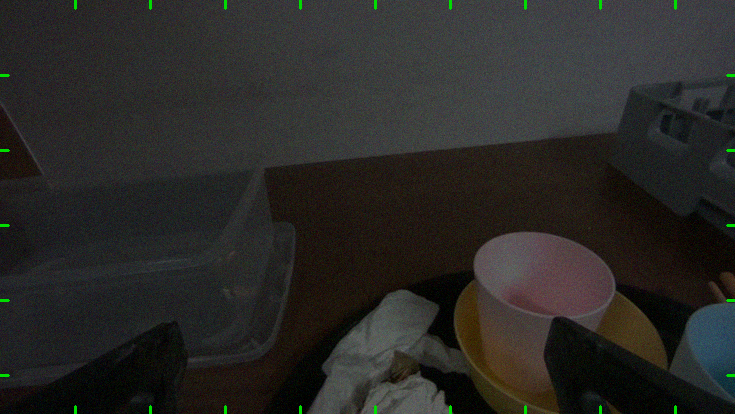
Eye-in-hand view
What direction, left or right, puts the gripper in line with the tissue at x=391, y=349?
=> Right
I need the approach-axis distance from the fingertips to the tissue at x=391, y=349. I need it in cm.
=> 12.4 cm
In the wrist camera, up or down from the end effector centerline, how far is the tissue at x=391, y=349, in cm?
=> 13.6 cm down
